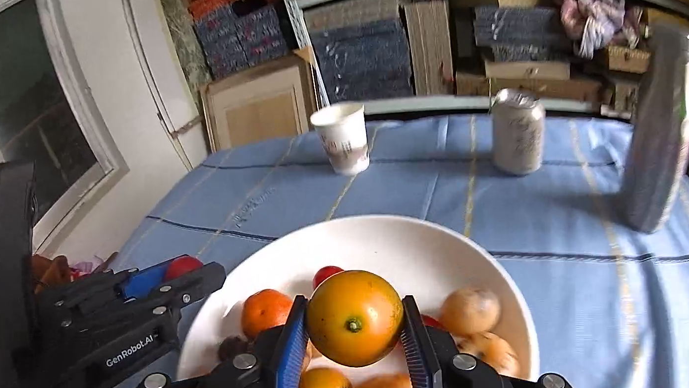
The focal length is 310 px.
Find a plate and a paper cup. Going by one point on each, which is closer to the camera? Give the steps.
Plate: pixel (421, 257), depth ≈ 25.0 cm
Paper cup: pixel (338, 125), depth ≈ 36.3 cm
Compare the depths: 25.0 < 36.3
Answer: plate
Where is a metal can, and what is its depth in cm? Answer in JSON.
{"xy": [517, 113], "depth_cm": 28.0}
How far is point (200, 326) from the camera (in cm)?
22.4
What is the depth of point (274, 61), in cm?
115.5
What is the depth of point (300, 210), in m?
0.379
